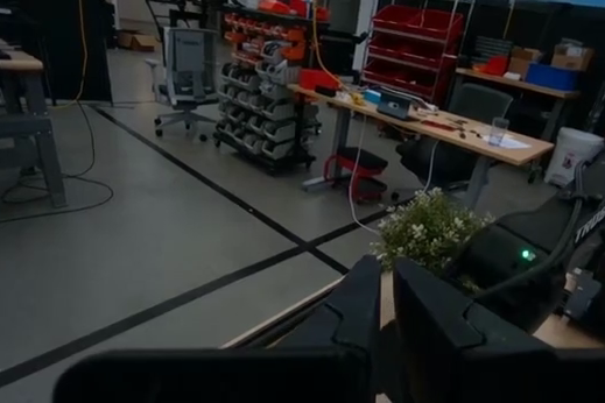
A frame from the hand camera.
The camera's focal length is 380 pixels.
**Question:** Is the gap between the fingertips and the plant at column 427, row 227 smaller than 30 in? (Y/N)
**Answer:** Y.

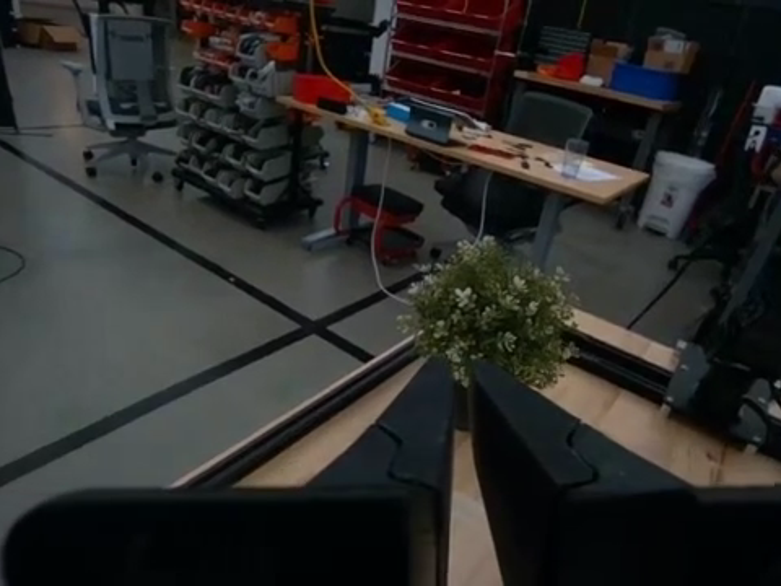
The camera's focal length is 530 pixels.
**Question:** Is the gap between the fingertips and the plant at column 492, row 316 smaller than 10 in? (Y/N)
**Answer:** N.

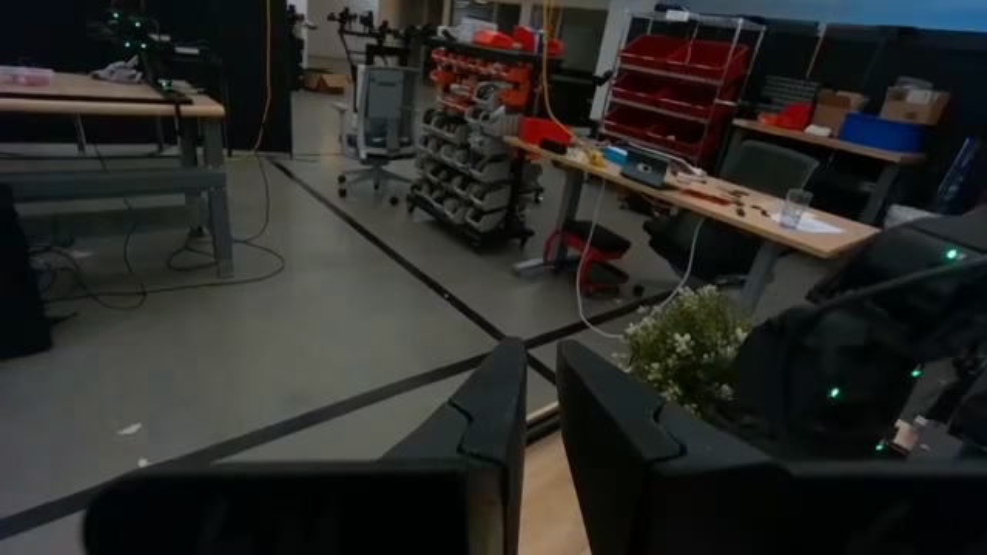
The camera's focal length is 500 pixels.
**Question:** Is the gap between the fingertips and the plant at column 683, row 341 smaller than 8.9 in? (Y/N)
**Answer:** N.

